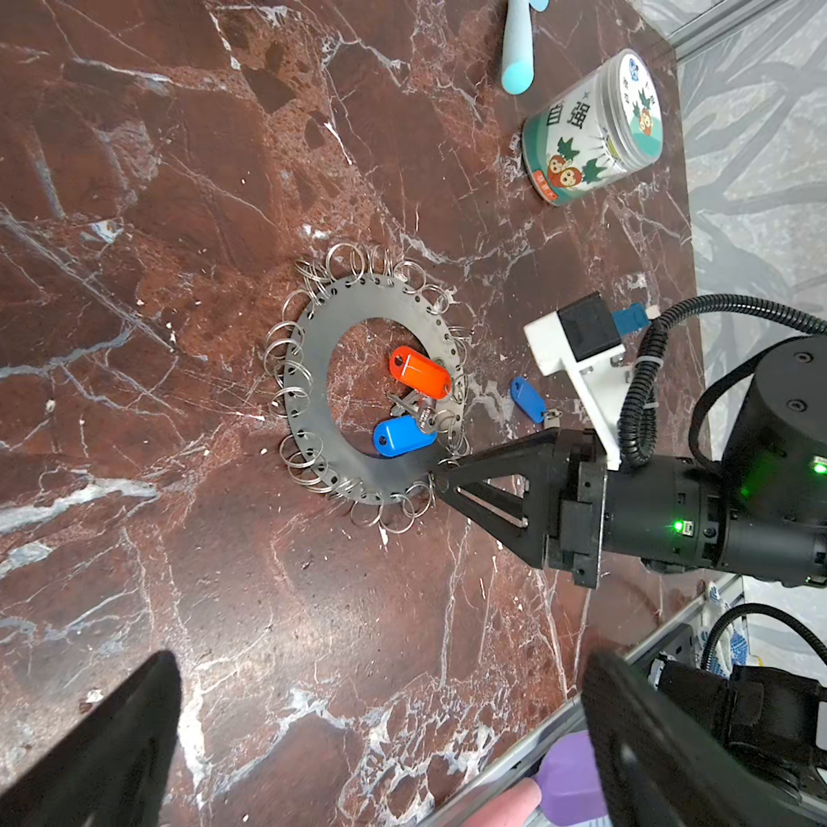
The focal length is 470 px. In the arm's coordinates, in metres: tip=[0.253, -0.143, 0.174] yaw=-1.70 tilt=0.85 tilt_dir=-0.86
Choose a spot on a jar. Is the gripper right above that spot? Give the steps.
Jar: at (595, 136)
Where the gripper would land: (169, 560)
Gap right in the image ≈ 0.285 m
Gap up in the image ≈ 0.290 m
Image right, in the arm's axes = (cos(yaw), sin(yaw)) = (cos(-1.70), sin(-1.70)) = (-0.129, -0.992)
Image up, in the arm's axes = (-sin(yaw), cos(yaw)) = (0.992, -0.129)
Move = gap right · image right + gap up · image up = 0.285 · (-0.129, -0.992) + 0.290 · (0.992, -0.129) = (0.251, -0.320) m
Goal = tip + move = (0.253, -0.143) + (0.251, -0.320) = (0.504, -0.463) m
Length of the move = √(0.251² + (-0.320)²) = 0.407 m
Lined up (within 0.02 m)? 0.407 ≥ 0.02, so no
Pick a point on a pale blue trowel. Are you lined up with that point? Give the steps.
Pale blue trowel: at (517, 56)
Where the gripper would land: (169, 560)
Gap right in the image ≈ 0.235 m
Gap up in the image ≈ 0.354 m
Image right, in the arm's axes = (cos(yaw), sin(yaw)) = (cos(-1.70), sin(-1.70)) = (-0.129, -0.992)
Image up, in the arm's axes = (-sin(yaw), cos(yaw)) = (0.992, -0.129)
Move = gap right · image right + gap up · image up = 0.235 · (-0.129, -0.992) + 0.354 · (0.992, -0.129) = (0.321, -0.279) m
Goal = tip + move = (0.253, -0.143) + (0.321, -0.279) = (0.574, -0.422) m
Length of the move = √(0.321² + (-0.279)²) = 0.425 m
Lined up (within 0.02 m)? 0.425 ≥ 0.02, so no
